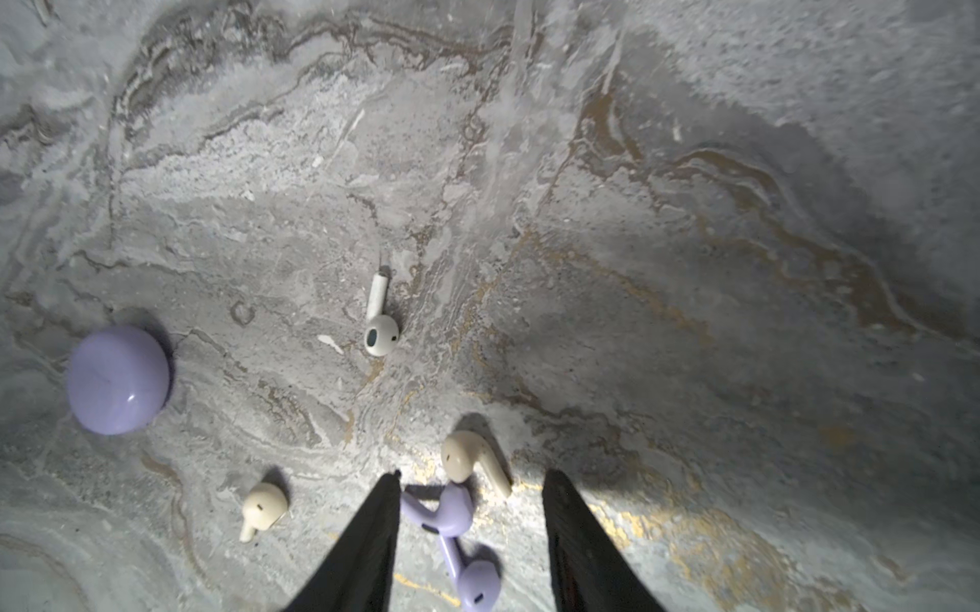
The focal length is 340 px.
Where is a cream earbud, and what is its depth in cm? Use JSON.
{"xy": [263, 506], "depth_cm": 14.9}
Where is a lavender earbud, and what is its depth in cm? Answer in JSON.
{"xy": [474, 579], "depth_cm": 13.0}
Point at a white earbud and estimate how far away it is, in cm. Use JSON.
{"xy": [383, 328], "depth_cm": 13.5}
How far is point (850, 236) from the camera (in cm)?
11.0
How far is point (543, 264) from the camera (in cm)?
13.3
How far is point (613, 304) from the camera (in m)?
0.13
